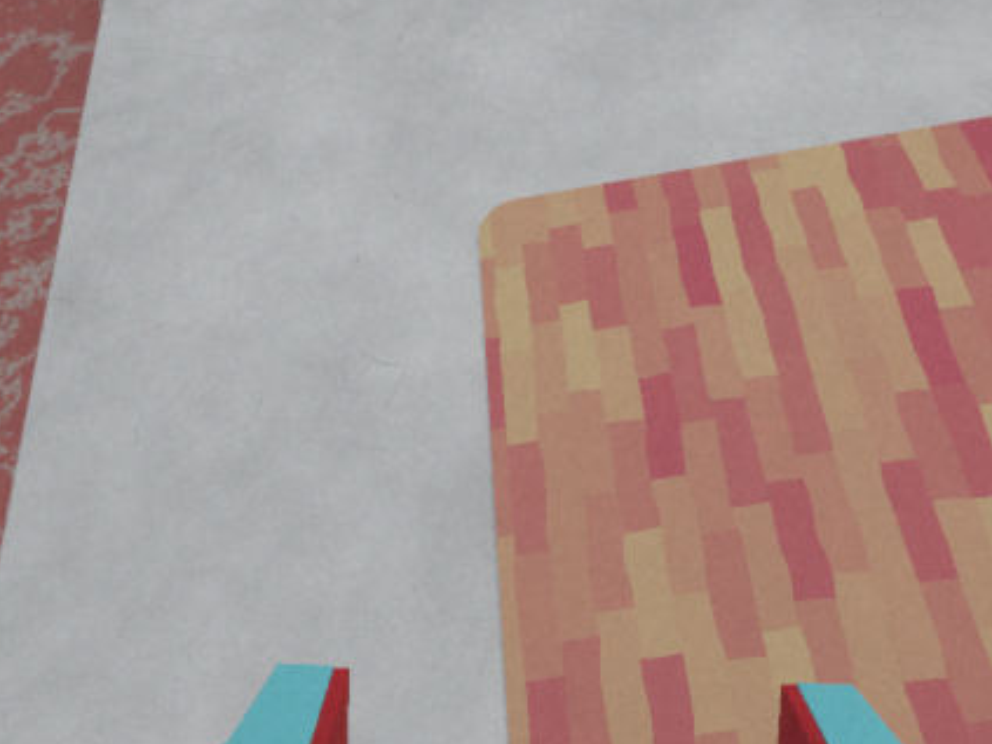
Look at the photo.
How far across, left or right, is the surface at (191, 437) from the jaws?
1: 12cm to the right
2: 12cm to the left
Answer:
2: 12cm to the left
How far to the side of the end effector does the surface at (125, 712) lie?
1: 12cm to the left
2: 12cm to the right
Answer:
1: 12cm to the left
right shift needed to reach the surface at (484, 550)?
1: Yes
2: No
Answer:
2: No
